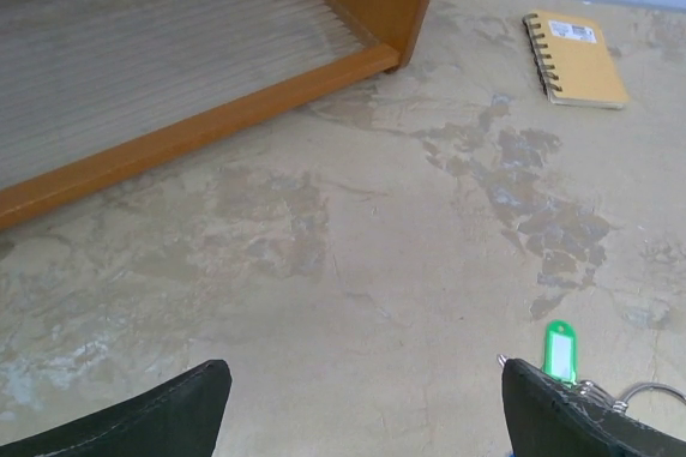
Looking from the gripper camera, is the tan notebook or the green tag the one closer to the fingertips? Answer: The green tag
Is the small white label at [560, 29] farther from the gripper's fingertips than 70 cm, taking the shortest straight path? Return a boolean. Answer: False
